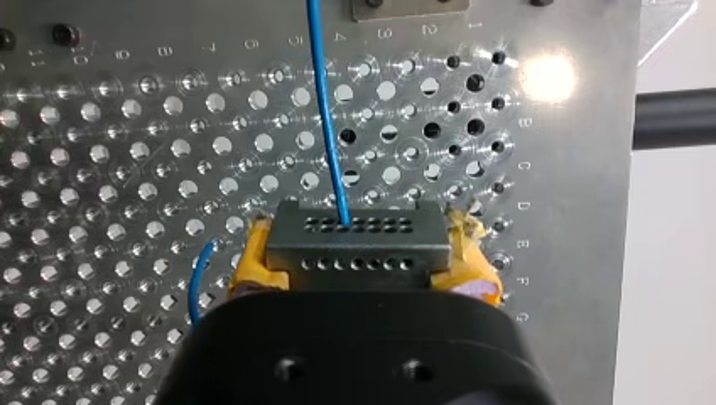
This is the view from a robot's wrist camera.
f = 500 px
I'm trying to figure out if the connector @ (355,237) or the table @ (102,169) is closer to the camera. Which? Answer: The connector.
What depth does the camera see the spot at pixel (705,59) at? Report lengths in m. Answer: Around 0.266 m.
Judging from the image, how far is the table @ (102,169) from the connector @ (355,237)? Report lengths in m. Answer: Around 0.180 m.
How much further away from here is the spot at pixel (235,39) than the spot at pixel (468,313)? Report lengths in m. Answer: Around 0.147 m.
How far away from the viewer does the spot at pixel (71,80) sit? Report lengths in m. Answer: Around 0.239 m.
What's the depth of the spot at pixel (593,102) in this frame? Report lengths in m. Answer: Around 0.237 m.
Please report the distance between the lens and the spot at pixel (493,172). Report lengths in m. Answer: Around 0.247 m.
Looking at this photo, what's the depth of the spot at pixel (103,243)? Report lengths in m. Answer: Around 0.261 m.
